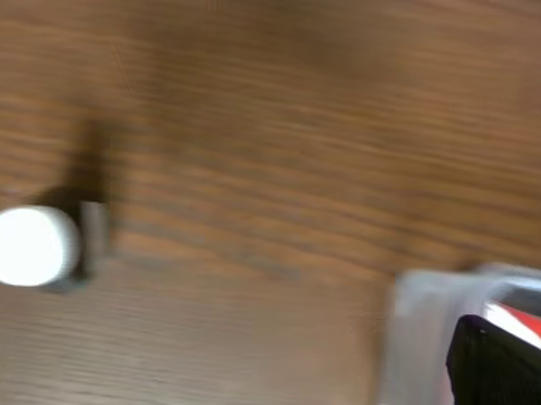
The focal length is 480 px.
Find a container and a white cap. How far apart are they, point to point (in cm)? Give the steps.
Container: at (437, 297), depth ~ 30.2 cm
White cap: at (28, 241), depth ~ 17.8 cm
Offset in the image plane ~ 21.7 cm
Depth offset = 30.2 - 17.8 = 12.4 cm
Straight-line distance = sqrt(offset in the image plane**2 + depth offset**2) = sqrt(21.7**2 + 12.4**2) = 25.0 cm
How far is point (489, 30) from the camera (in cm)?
32.3
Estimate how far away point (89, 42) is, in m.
0.30
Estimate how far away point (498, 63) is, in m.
0.32
